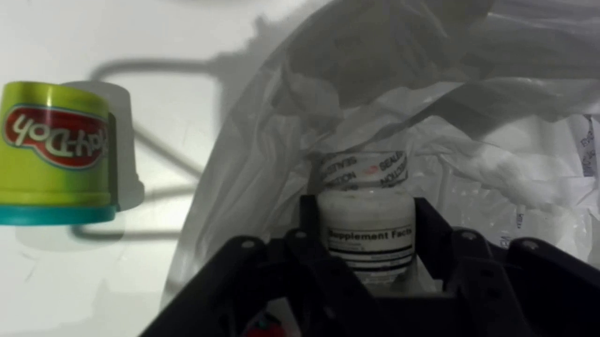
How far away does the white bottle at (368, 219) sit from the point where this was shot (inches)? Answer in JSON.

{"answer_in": 5.5}

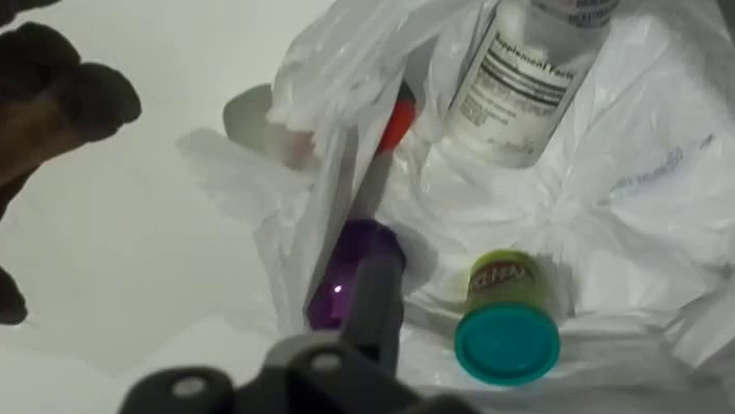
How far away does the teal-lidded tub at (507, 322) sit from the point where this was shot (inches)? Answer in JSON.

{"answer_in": 14.1}

